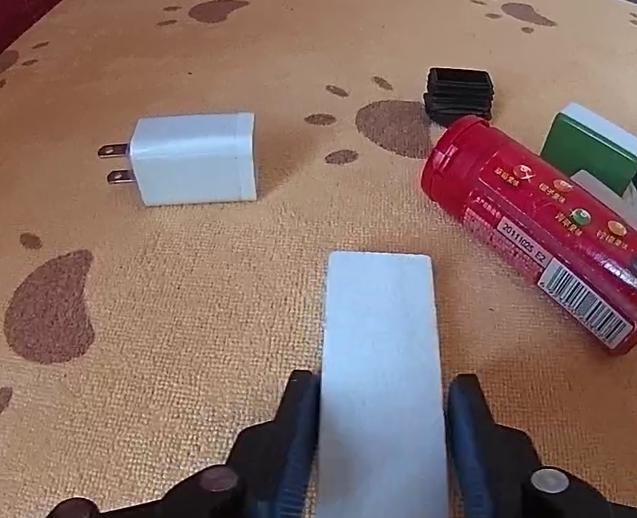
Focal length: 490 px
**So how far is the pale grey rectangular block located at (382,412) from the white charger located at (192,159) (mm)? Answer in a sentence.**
The real-world distance between the pale grey rectangular block located at (382,412) and the white charger located at (192,159) is approximately 100 mm.

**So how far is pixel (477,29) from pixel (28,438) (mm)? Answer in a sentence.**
The real-world distance between pixel (477,29) and pixel (28,438) is approximately 318 mm.

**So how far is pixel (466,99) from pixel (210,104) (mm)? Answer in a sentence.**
The real-world distance between pixel (466,99) and pixel (210,104) is approximately 116 mm.

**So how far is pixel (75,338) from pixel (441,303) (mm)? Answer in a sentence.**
The real-world distance between pixel (75,338) and pixel (441,303) is approximately 115 mm.

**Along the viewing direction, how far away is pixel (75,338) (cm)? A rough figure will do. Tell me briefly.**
The camera sees pixel (75,338) at a depth of 14 cm.

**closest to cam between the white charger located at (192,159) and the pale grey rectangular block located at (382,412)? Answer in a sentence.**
Looking at the white charger located at (192,159) and the pale grey rectangular block located at (382,412), what sits nearer the lens is the pale grey rectangular block.

